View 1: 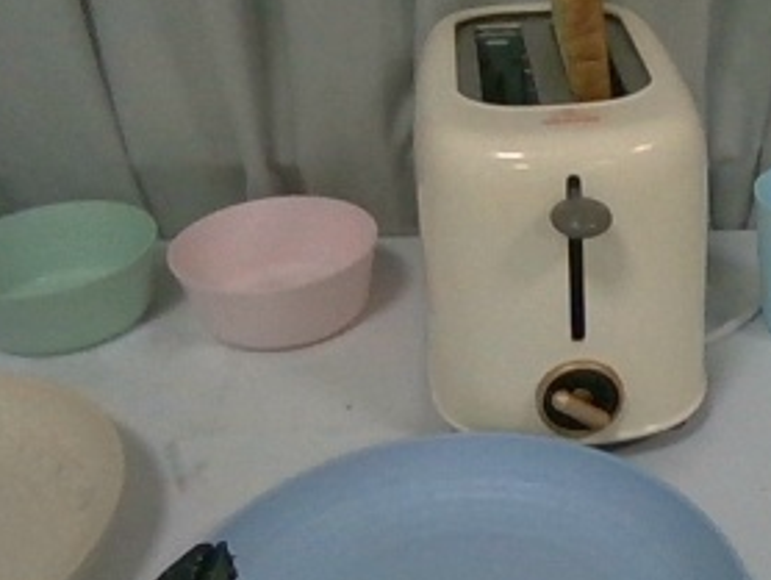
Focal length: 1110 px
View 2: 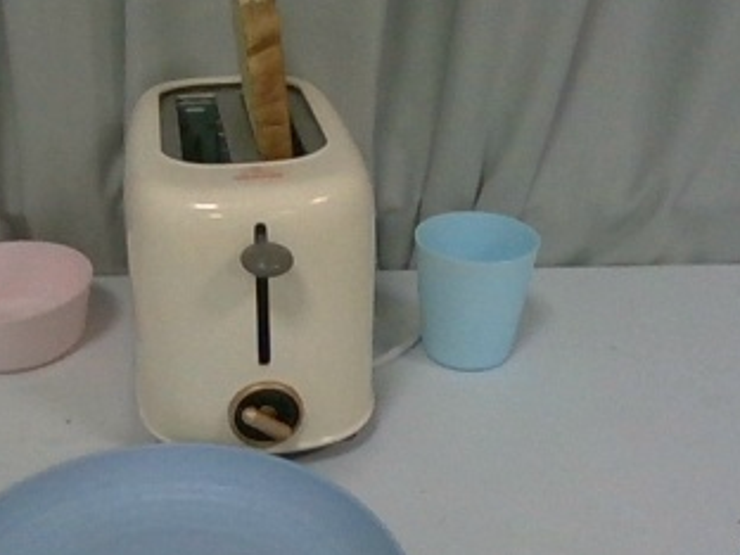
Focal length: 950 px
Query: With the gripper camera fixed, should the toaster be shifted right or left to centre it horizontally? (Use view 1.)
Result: left
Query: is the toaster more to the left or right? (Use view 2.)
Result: left
